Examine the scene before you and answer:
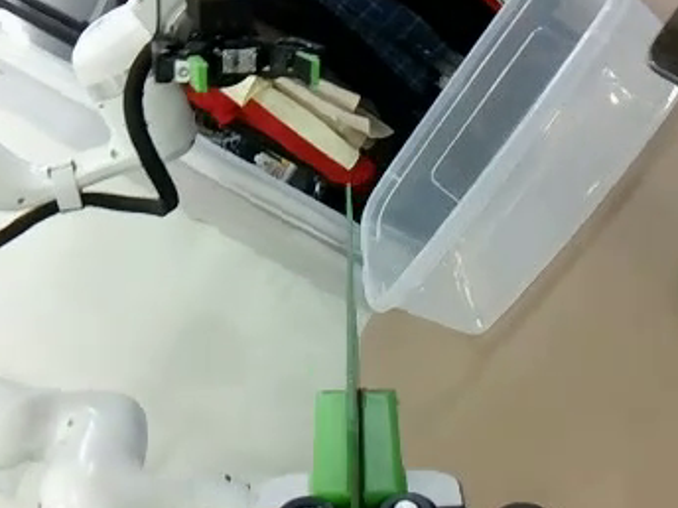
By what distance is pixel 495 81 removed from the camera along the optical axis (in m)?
0.643

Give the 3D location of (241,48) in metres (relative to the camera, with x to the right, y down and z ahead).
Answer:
(-0.085, -0.179, 0.599)

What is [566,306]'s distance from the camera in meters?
0.507

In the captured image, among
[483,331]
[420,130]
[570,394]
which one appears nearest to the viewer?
[570,394]

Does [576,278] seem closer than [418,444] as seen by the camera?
Yes

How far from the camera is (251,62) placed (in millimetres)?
595

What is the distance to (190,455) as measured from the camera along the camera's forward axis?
2076 mm

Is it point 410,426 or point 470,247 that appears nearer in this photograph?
point 470,247

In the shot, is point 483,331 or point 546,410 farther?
point 483,331

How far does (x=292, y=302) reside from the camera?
6.242 ft

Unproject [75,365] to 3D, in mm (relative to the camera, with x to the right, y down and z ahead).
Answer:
(-767, 327, 1973)

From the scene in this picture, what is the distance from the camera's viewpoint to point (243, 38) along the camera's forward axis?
61.7 cm

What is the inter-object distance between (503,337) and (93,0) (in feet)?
18.359

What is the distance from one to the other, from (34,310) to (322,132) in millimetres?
951

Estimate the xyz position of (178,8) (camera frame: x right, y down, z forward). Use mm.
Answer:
(-151, -229, 630)

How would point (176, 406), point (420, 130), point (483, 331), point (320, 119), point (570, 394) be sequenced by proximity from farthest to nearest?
point (176, 406) → point (320, 119) → point (420, 130) → point (483, 331) → point (570, 394)

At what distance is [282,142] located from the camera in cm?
195.8

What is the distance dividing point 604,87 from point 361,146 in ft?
4.716

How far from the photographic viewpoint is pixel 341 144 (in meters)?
1.856

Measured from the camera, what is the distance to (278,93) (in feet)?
5.851

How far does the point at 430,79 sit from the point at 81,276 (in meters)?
1.056

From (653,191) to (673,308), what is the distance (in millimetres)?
109

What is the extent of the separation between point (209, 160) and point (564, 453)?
178.4 centimetres
